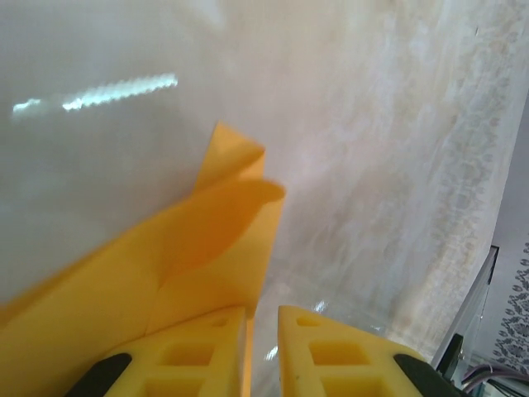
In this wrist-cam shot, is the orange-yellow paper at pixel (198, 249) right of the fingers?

nope

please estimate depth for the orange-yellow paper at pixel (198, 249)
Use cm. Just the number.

7.4

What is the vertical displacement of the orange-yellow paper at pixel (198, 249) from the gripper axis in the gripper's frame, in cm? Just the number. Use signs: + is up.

3.0

